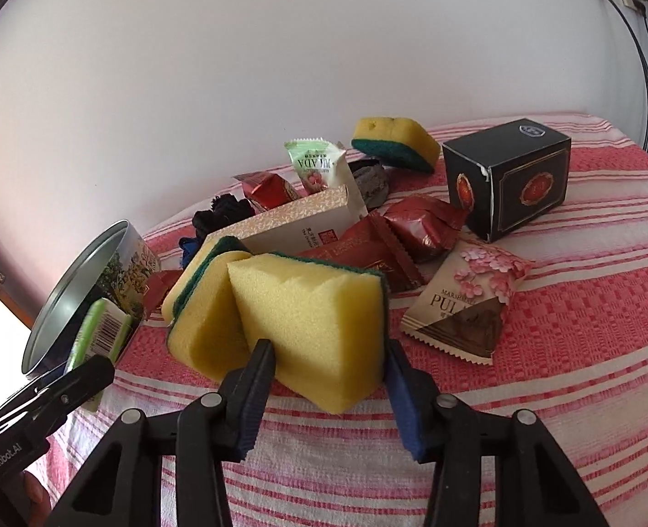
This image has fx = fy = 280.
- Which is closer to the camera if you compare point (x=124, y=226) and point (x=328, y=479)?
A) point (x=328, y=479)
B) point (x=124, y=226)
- A
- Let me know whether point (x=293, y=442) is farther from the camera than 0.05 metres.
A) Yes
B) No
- A
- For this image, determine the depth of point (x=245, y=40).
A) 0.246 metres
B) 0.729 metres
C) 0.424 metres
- A
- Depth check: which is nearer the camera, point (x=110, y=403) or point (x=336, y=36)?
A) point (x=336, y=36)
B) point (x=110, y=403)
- B
